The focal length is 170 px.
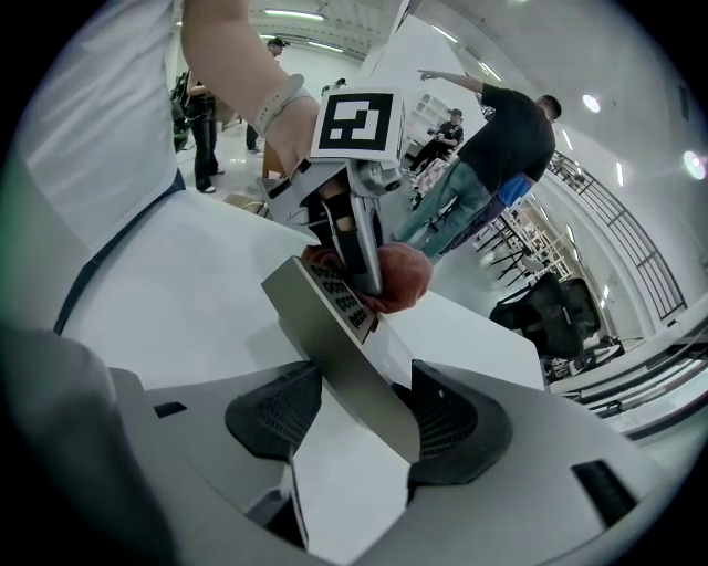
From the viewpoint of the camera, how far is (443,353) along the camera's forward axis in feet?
0.815

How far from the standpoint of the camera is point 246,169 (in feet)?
5.161

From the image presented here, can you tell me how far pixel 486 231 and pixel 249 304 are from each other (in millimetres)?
4404

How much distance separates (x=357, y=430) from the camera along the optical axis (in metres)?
0.144

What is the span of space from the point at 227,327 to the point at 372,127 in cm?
22.3

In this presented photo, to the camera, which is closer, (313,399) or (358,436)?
(313,399)

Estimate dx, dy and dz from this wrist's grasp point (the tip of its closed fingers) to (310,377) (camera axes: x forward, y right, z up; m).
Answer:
(-0.013, -0.024, -0.007)

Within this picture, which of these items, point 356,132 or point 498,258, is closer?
point 356,132

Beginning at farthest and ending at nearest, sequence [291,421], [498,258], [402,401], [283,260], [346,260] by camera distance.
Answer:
[498,258]
[283,260]
[346,260]
[402,401]
[291,421]

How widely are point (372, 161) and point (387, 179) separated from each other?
0.116 ft

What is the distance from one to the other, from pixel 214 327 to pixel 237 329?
26 millimetres

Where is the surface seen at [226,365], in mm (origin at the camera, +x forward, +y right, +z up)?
(129, -133, -84)

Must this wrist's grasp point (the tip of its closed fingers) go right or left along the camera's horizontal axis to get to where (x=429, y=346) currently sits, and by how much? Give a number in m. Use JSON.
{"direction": "right", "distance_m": 0.116}

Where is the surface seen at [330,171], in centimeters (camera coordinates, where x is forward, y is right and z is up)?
(11.1, -2.3, 8.2)

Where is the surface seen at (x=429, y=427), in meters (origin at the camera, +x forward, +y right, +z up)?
(0.075, 0.041, -0.086)

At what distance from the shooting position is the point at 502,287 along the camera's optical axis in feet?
8.751

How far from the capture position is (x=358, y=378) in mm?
95

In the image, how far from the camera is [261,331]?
0.159m

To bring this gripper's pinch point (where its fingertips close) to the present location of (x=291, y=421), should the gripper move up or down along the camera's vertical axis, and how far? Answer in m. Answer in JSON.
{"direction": "down", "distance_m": 0.024}

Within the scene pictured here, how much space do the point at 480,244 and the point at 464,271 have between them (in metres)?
1.347

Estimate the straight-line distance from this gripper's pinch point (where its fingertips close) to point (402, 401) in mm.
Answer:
44

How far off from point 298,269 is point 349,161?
86 mm

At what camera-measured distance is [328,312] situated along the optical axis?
0.090 meters

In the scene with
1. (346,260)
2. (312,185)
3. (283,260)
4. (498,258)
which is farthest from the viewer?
(498,258)

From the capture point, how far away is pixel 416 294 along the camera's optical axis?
0.170 m

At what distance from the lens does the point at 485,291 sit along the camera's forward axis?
235.2 centimetres

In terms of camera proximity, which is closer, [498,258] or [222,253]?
[222,253]
